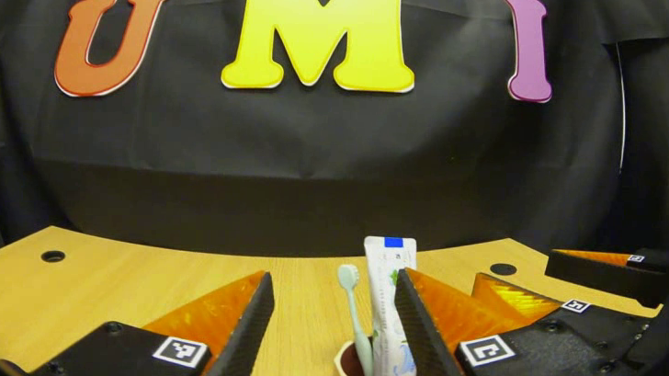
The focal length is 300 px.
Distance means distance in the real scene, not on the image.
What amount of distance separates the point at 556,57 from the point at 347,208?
0.654 meters

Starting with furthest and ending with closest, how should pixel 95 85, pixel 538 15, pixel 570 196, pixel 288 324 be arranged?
pixel 570 196 → pixel 538 15 → pixel 95 85 → pixel 288 324

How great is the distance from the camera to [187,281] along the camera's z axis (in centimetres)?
40.4

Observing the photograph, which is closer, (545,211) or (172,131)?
(172,131)

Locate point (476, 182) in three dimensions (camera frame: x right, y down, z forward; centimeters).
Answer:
(29.7, -0.6, 55.9)

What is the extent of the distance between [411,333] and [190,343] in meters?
0.087

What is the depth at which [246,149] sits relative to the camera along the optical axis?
47.7 cm

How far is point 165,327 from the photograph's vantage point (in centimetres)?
8.4

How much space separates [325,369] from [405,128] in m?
0.451

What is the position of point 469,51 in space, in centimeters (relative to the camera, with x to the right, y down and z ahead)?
(27.5, -30.5, 48.0)

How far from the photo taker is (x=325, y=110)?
19.28 inches

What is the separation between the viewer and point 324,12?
445 millimetres

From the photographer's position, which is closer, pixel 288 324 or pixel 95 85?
pixel 288 324

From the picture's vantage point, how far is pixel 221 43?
438mm

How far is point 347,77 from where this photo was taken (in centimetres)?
48.1

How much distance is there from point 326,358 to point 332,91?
46.4 centimetres

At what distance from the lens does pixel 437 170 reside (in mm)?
536

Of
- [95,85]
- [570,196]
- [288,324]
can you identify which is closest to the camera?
[288,324]

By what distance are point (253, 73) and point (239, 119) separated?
0.098m

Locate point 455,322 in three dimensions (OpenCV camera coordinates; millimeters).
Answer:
(44, 59, 92)

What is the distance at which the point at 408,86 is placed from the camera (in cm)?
49.4

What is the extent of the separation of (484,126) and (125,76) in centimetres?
72.1

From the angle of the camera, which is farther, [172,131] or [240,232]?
[240,232]
